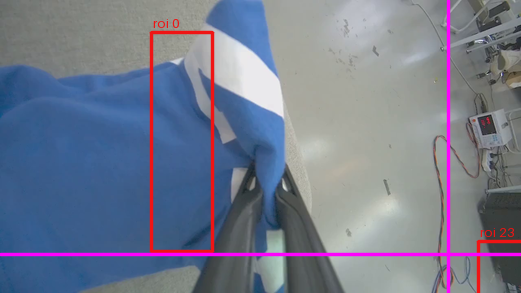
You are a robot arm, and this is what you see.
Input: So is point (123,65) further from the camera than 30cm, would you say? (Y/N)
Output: N
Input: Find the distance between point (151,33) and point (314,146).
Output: 67.0cm
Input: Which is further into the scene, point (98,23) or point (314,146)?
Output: point (314,146)
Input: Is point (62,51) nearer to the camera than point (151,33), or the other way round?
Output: point (62,51)
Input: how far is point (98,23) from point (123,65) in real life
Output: 4.3cm
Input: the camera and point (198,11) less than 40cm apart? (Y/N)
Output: Y
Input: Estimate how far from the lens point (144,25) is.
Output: 19.2cm
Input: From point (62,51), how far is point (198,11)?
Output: 13.4cm
